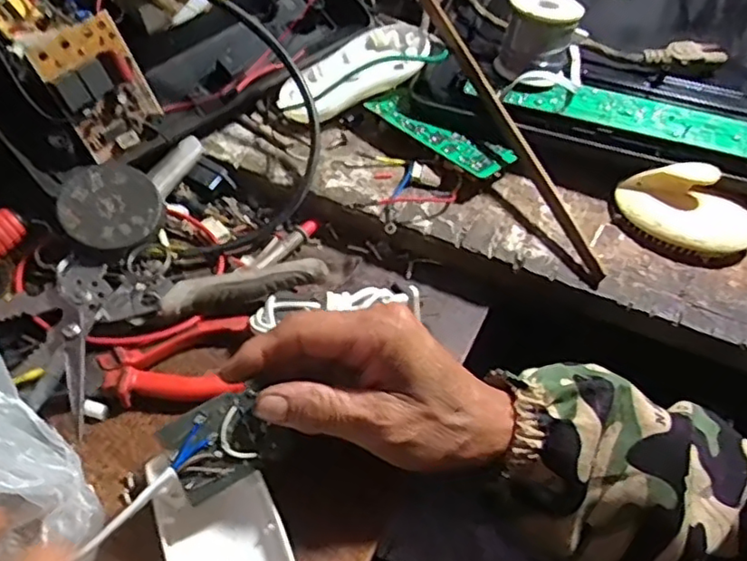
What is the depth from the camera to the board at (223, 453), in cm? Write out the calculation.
Edge pixels: (183, 491), (284, 430)
Physical span across the line of sight: about 5.6 cm
Span in pixels = sqrt((284 - 183)^2 + (491 - 430)^2) = 118 px
Focal length: about 630 px
Distance from the camera = focal length * physical span / span in pixels = 630 * 5.6 / 118 = 29.9 cm
